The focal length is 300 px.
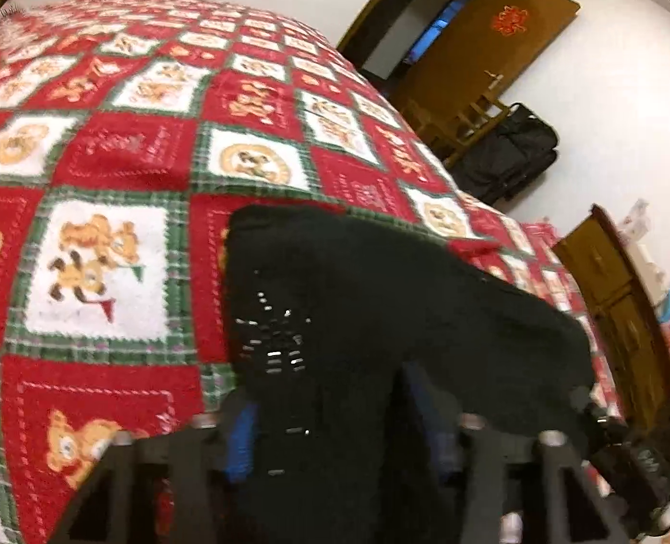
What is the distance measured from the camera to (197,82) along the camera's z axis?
224 millimetres

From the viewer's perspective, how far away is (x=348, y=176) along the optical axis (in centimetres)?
23.2

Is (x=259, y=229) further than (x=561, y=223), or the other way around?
(x=561, y=223)

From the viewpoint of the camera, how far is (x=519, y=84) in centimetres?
141.7

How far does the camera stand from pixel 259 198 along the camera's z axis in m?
0.159

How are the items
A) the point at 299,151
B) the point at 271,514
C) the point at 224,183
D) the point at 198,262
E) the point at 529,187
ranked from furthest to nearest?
the point at 529,187, the point at 299,151, the point at 224,183, the point at 198,262, the point at 271,514

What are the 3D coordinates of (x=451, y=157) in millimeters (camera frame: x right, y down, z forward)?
(736, -740, 1685)

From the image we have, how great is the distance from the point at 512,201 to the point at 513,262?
5.055ft

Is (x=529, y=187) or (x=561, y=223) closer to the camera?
(x=561, y=223)

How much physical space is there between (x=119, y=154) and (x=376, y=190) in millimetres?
197

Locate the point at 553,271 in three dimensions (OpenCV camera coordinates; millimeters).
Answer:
(401, -7, 436)

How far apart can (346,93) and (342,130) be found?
15.8 centimetres

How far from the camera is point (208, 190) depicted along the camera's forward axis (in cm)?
14.8

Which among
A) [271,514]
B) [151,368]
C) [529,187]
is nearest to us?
[271,514]

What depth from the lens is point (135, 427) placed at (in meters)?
0.076

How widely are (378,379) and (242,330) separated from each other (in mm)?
60

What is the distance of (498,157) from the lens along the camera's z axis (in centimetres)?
143.8

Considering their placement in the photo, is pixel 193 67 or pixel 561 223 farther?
pixel 561 223

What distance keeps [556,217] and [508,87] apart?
3.336 feet

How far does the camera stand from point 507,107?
1.432 meters

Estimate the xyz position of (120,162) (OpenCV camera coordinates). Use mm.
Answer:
(-126, -67, 131)

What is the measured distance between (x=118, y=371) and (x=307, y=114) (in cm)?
27.9

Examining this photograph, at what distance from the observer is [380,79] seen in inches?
133.66
